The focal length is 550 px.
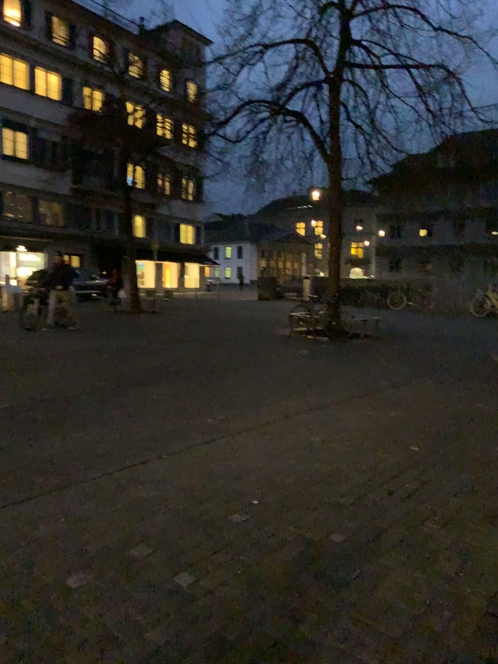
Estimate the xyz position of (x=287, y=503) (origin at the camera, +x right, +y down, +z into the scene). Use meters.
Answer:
(0.23, 1.04, 3.20)

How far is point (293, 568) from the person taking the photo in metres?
2.48

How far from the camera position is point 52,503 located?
308 cm

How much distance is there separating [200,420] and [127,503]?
190 cm

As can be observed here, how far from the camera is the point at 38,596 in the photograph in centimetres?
220

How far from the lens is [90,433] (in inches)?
175

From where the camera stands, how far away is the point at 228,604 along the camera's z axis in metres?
2.19

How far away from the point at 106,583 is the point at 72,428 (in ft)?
7.92

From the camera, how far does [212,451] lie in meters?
4.12

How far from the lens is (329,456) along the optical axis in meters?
4.09

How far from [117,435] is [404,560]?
8.38 feet

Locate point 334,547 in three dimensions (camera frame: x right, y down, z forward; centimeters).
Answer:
(42, 109, 269)

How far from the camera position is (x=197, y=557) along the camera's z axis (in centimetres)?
254

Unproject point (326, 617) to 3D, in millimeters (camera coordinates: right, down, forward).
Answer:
(306, 1137, 2135)

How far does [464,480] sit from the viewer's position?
144 inches

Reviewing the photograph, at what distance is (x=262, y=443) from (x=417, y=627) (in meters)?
2.34
